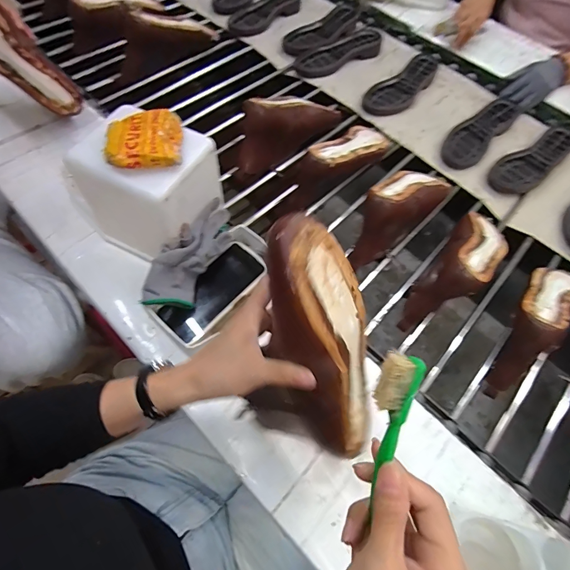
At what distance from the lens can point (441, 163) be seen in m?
0.798

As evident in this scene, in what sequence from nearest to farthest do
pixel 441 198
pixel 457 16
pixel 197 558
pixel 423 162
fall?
pixel 197 558 < pixel 441 198 < pixel 423 162 < pixel 457 16

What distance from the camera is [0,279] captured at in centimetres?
62.5

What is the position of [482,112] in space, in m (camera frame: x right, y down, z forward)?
(0.469, -0.408, 0.862)

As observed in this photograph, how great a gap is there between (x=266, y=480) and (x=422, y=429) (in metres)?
0.214

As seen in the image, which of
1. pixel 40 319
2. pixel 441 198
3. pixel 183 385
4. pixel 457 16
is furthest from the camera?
pixel 457 16

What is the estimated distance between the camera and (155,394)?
1.057ft

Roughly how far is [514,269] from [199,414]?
610mm

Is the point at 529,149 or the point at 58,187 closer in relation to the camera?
the point at 58,187

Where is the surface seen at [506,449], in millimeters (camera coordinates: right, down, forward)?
(400, 298, 641)

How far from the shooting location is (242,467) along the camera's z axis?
44.1cm

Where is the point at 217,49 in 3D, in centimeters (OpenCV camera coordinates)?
(-17.6, -61.3, 96.4)

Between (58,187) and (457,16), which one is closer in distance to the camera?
(58,187)

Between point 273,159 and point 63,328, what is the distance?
1.613ft

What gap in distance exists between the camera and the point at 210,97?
34.54 inches

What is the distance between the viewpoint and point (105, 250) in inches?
23.29

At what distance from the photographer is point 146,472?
469mm

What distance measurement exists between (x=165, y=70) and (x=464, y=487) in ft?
3.430

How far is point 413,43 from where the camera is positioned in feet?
3.423

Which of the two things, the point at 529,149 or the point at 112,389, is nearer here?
the point at 112,389

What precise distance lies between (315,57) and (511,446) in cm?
98.5

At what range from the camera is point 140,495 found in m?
0.410

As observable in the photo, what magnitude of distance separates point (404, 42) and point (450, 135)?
420mm
